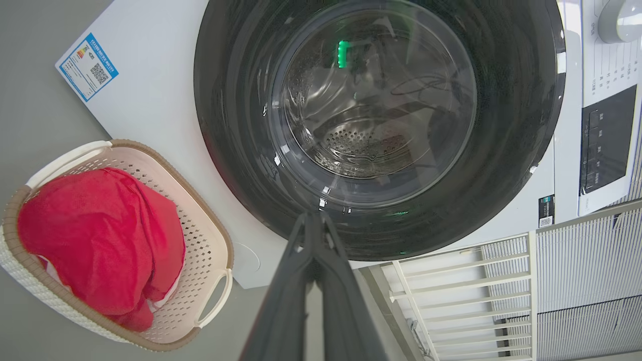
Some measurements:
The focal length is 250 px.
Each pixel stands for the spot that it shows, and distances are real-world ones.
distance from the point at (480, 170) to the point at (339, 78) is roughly 9.4 inches
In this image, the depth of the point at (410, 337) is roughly 64.6 inches.
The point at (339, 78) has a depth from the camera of 14.3 inches.
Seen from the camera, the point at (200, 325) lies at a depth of 13.8 inches.
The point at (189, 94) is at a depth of 14.3 inches.
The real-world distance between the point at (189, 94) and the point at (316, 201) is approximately 10.3 inches.
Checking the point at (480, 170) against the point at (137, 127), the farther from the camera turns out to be the point at (137, 127).
